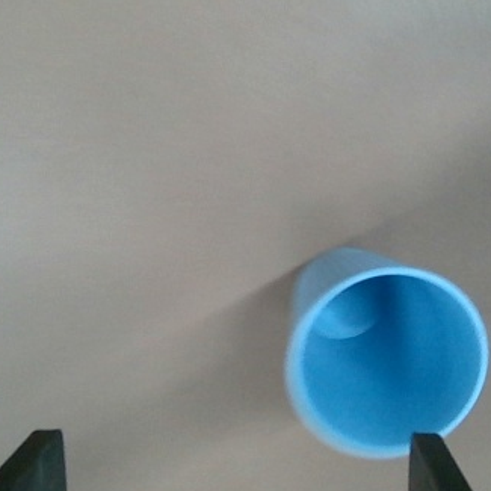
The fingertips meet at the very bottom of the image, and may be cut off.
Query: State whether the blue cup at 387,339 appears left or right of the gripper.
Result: right
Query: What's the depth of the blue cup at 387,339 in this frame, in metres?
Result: 0.324
